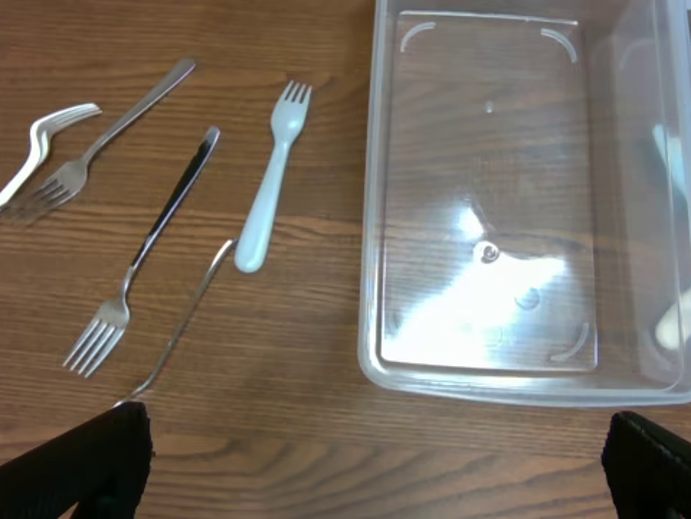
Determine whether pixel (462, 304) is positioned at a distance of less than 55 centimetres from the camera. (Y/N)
Y

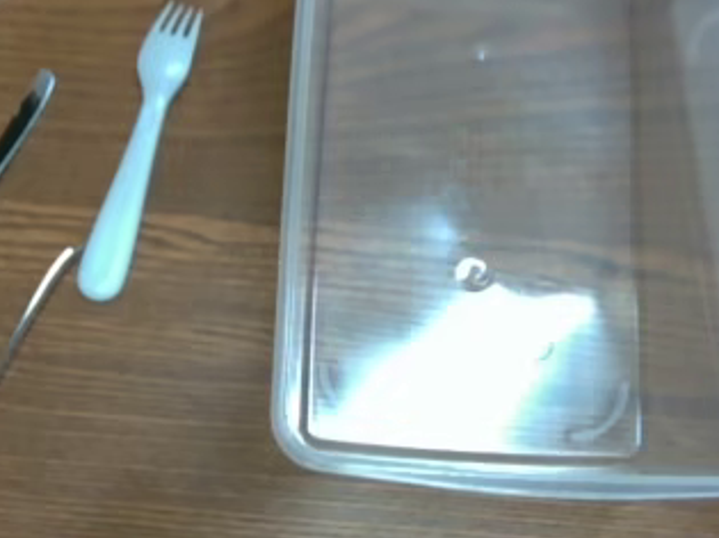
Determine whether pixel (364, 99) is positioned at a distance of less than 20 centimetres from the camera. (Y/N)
N

